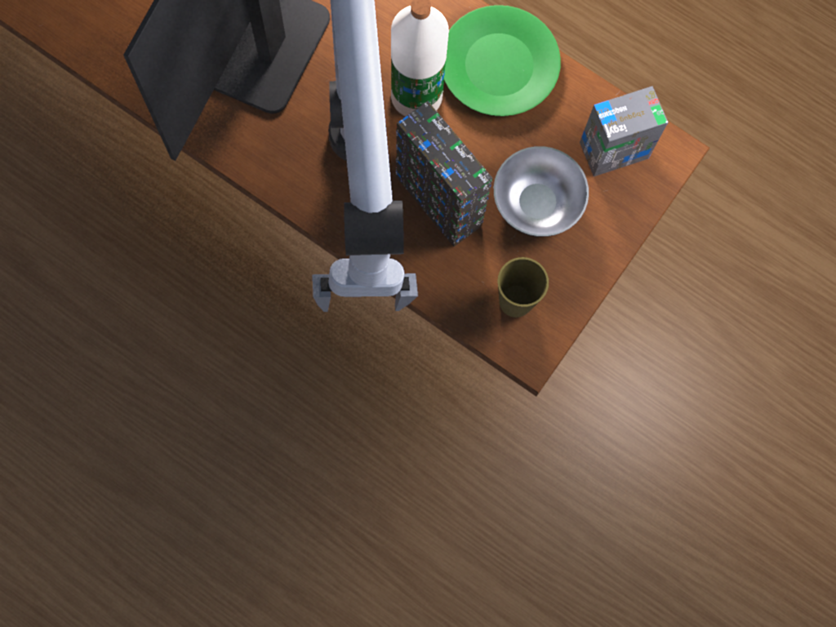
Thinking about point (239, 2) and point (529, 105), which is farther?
point (529, 105)

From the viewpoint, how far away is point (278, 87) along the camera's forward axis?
210.7 centimetres

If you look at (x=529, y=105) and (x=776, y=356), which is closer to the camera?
(x=529, y=105)

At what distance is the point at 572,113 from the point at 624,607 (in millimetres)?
1127

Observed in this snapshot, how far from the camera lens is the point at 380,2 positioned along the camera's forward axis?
7.096ft

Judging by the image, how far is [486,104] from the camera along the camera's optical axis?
2.104 m

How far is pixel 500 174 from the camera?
2041mm

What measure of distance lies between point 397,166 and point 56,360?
44.33 inches

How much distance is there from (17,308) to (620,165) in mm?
1453

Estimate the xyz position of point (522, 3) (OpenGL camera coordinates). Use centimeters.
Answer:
(25.3, 75.4, -301.4)

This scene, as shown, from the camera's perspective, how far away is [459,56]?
83.88 inches

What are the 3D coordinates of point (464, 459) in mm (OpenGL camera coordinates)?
(102, -321, -2730)

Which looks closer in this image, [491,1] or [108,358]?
[108,358]

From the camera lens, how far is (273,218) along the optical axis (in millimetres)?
2861

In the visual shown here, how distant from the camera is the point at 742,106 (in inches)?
116.45

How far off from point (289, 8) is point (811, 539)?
1.586 m

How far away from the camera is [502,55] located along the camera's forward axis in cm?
213.8
